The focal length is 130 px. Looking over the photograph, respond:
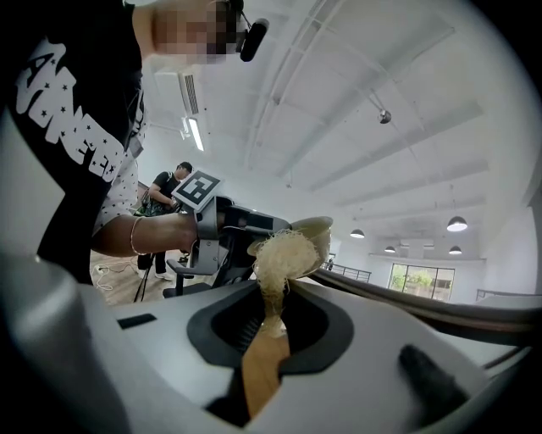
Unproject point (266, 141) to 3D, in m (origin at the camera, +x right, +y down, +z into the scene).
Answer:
(-0.208, -1.970, 3.051)

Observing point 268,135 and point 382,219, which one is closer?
point 268,135

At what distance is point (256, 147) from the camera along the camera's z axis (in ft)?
10.717

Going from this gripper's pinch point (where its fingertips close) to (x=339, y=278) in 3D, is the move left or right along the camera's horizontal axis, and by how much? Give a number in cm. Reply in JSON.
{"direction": "right", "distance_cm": 30.5}

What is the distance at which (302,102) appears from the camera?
198.0 cm

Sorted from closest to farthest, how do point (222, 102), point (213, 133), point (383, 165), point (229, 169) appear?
1. point (222, 102)
2. point (383, 165)
3. point (213, 133)
4. point (229, 169)

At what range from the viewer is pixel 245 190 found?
4.829m

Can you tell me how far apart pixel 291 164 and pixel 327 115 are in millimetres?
1891

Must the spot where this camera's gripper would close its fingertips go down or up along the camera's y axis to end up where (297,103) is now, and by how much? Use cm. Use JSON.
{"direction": "up", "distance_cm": 228.4}

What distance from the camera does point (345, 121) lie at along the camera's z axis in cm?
209.2

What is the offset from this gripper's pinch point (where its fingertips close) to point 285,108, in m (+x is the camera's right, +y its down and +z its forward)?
(0.246, -2.289, 2.078)

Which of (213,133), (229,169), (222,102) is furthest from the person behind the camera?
(229,169)

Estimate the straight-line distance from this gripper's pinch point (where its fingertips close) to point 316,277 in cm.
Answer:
66.2

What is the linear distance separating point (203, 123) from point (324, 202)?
5.271 meters

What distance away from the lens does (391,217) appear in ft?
13.971

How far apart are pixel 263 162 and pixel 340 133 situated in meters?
2.568

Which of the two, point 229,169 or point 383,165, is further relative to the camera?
point 229,169

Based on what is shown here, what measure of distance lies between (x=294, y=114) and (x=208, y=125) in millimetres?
2327

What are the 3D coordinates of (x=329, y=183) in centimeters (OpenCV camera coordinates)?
(197.2, -116.5, 424.1)

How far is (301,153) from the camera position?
131.97 inches

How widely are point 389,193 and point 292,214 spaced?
3.662 m

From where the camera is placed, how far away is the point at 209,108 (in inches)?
90.95

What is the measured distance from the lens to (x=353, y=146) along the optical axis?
8.768 ft

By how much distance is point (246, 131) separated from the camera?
299.1 cm

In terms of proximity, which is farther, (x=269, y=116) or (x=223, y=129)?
(x=223, y=129)

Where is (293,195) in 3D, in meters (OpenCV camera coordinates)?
(0.784, -0.857, 5.133)

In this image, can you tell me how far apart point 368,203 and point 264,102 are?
486.1 centimetres
